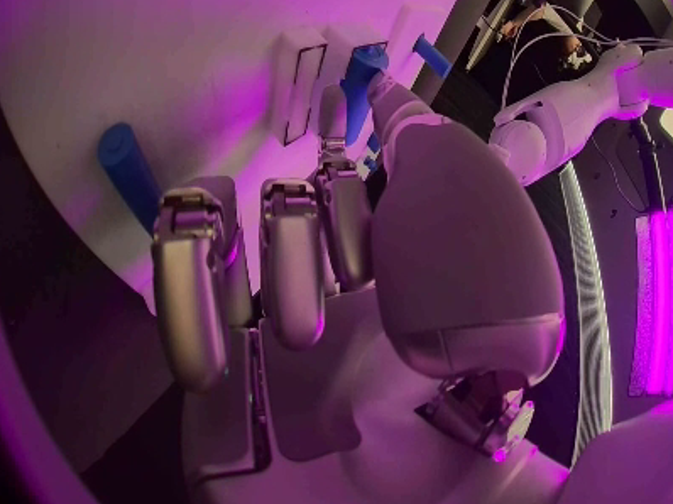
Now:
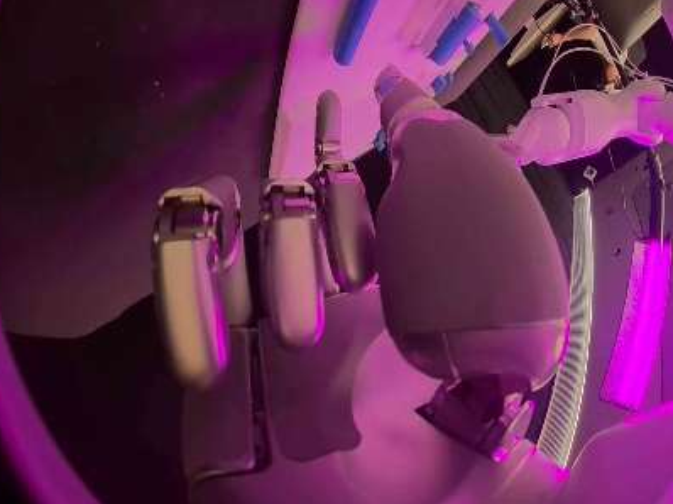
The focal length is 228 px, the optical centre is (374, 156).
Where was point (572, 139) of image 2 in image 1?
[550, 149]
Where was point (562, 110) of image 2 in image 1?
[532, 120]
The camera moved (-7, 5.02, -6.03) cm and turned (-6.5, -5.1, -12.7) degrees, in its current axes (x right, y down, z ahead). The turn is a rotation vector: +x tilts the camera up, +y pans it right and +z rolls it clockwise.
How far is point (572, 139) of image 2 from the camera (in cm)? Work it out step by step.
Same point in image 1: (550, 149)
Lens distortion: too large to triangulate
Depth by eye ≈ 32.9 cm
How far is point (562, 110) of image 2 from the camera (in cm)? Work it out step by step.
Same point in image 1: (532, 120)
Lens distortion: too large to triangulate
Depth by eye ≈ 33.8 cm
